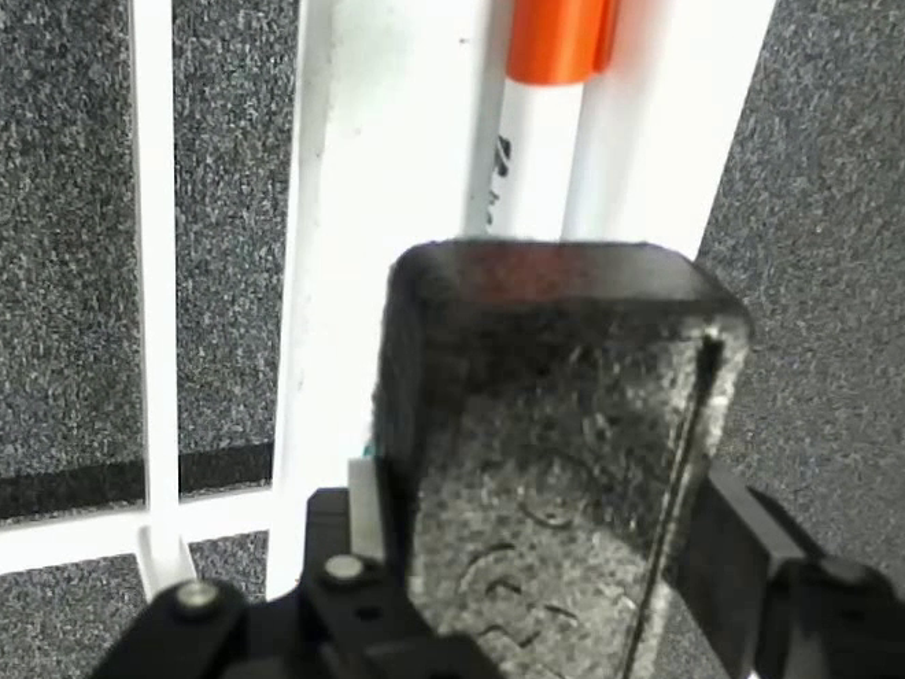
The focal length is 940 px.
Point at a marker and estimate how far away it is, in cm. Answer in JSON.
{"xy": [558, 45], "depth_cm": 18.4}
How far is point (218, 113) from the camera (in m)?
0.98
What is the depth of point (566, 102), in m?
0.19
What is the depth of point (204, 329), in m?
1.11
